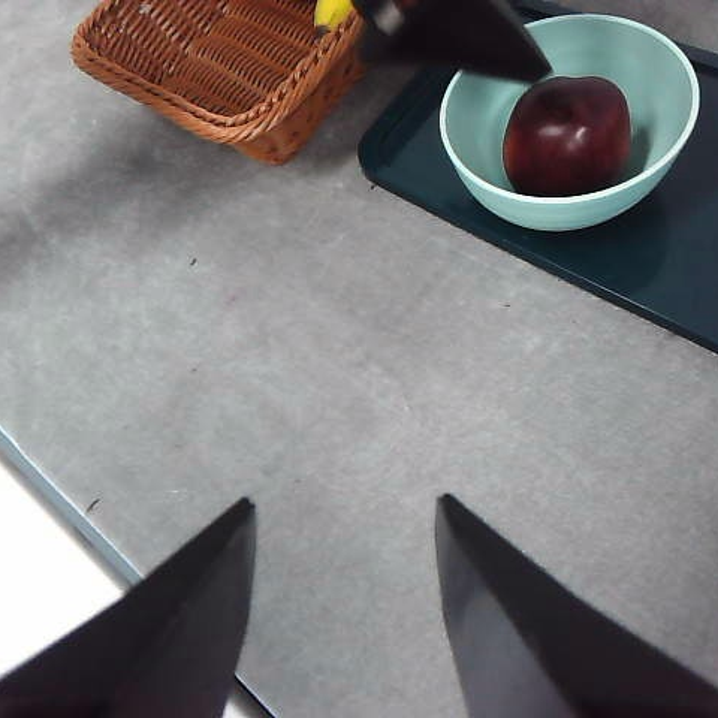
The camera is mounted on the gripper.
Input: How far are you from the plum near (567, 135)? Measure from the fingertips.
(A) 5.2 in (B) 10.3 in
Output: B
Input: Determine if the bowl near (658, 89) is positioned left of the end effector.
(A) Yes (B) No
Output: B
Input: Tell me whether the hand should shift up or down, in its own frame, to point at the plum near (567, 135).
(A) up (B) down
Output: A
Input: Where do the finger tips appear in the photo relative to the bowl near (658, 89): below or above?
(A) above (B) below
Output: B
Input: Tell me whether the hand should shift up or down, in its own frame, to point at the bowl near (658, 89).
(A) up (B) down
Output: A
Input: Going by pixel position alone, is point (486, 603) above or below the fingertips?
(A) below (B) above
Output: A
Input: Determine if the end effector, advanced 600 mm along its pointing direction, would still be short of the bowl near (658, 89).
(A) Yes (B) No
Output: B
